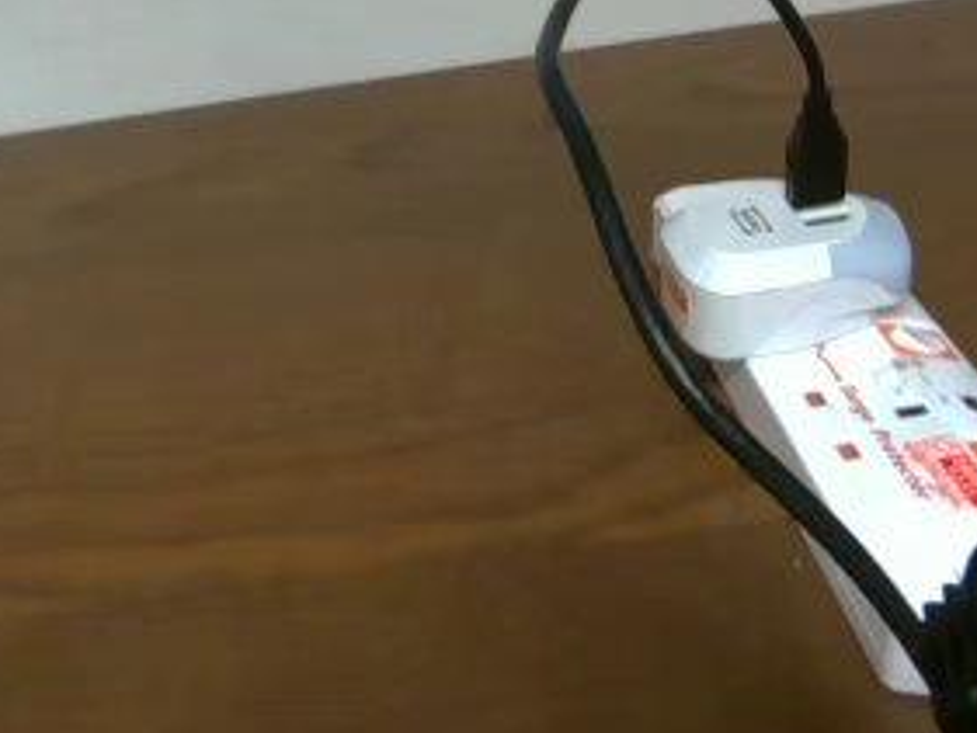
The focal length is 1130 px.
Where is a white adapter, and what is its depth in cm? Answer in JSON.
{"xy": [777, 276], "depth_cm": 32.6}
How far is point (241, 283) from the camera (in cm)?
45.5
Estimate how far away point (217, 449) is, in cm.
36.8
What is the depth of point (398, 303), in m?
0.422
